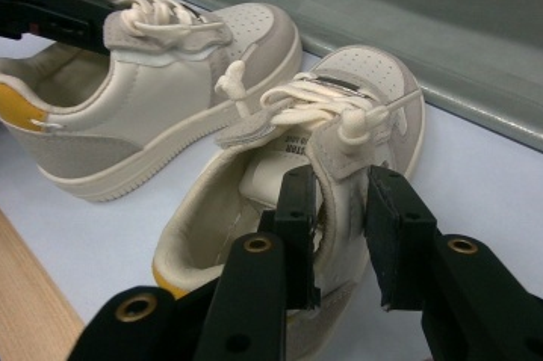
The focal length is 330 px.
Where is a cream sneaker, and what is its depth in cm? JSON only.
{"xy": [102, 115], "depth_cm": 15.3}
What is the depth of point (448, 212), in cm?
15.4
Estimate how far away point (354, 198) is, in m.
0.098
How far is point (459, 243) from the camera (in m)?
0.070
